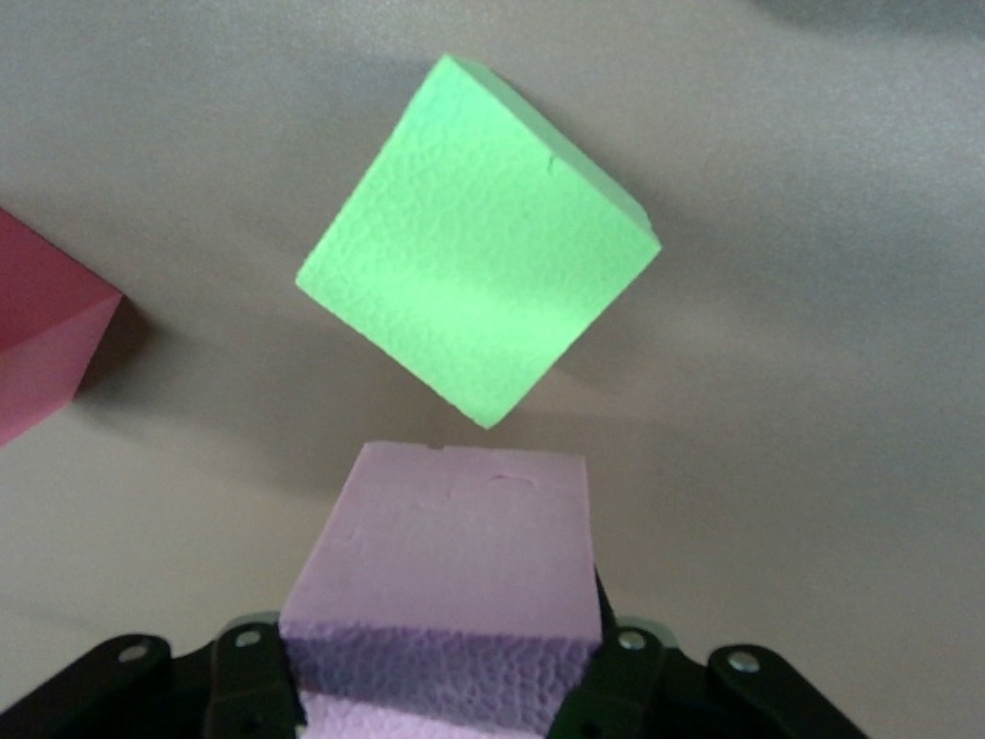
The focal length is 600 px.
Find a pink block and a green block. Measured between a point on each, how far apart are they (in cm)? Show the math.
Pink block: at (448, 556), depth ≈ 12.6 cm
Green block: at (479, 254), depth ≈ 13.1 cm
Difference in the image plane ≈ 6.5 cm
Depth difference = 13.1 - 12.6 = 0.5 cm
Total distance = sqrt(difference in the image plane^2 + depth difference^2) = sqrt(6.5^2 + 0.5^2) = 6.5 cm
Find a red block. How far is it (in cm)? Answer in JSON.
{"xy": [46, 341], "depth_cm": 18.4}
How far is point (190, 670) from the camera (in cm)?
10.4
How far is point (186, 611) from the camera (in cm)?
28.0
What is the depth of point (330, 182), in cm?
18.6
